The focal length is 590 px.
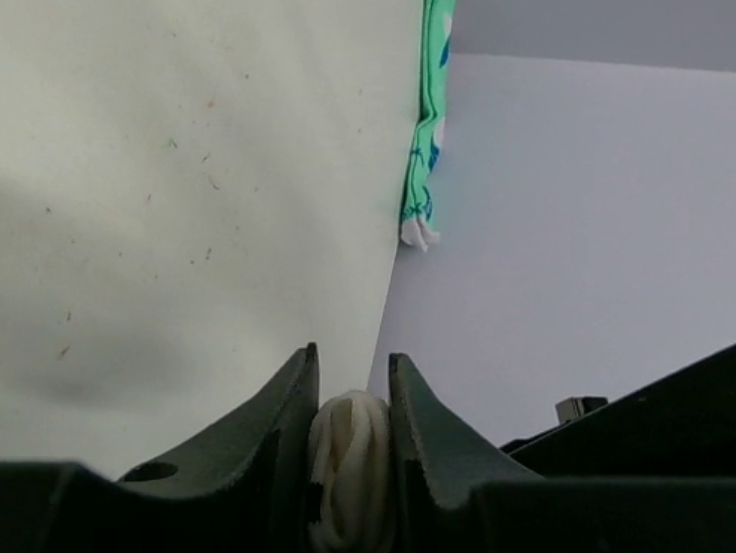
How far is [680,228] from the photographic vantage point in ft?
2.53

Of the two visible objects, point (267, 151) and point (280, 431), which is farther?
point (267, 151)

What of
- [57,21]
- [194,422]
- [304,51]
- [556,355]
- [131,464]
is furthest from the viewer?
[556,355]

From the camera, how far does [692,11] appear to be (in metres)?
0.73

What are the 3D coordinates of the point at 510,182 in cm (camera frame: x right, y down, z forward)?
(20.5, -13.5, 84.1)

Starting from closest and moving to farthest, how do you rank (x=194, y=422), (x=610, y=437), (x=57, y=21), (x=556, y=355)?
1. (x=610, y=437)
2. (x=57, y=21)
3. (x=194, y=422)
4. (x=556, y=355)

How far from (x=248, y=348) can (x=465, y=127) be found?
60.6 cm

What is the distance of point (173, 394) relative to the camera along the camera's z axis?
0.31 m

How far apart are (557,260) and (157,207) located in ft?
2.07

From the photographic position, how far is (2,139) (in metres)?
0.19

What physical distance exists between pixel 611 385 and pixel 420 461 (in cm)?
73.0

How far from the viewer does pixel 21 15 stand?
0.19 meters

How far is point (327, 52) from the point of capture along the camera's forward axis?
1.456ft

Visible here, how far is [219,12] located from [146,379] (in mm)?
186

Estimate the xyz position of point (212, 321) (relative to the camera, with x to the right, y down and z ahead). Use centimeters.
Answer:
(-9.0, 2.6, 33.9)

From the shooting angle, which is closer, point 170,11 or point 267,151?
point 170,11

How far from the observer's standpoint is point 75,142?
0.716 feet

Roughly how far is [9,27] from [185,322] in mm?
163

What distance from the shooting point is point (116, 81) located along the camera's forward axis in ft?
0.77

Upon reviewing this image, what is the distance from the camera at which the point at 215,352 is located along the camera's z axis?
348mm

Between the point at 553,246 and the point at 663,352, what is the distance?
0.644 ft

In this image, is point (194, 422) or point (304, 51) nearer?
point (194, 422)

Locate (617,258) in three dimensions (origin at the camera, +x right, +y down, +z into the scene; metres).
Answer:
(0.335, -0.024, 0.776)
